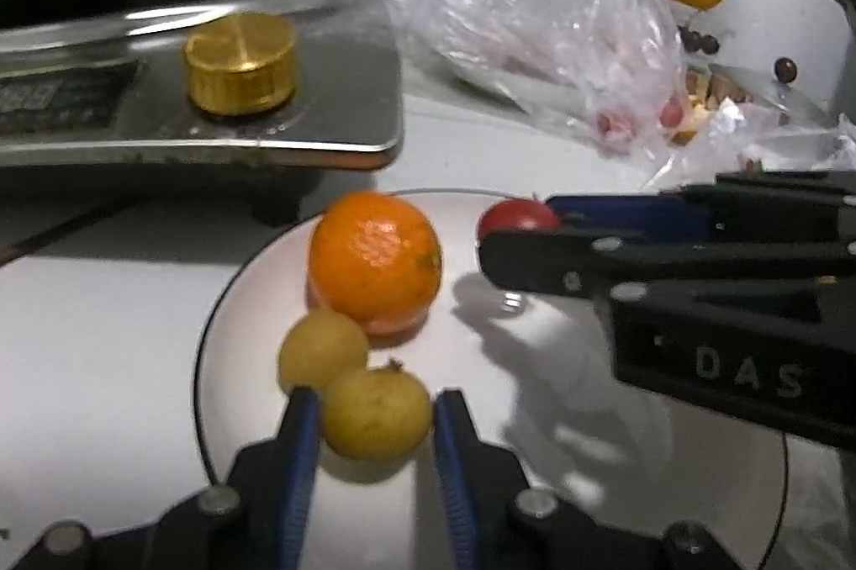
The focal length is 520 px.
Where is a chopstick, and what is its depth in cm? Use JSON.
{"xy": [103, 213], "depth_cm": 22.7}
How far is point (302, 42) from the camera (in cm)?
20.6
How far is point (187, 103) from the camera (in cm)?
16.8
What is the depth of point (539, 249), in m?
0.132
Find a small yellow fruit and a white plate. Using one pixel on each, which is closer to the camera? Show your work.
Small yellow fruit: pixel (373, 414), depth ≈ 11.1 cm
White plate: pixel (639, 460), depth ≈ 13.7 cm
Compare the depths: 11.1 < 13.7
Answer: small yellow fruit
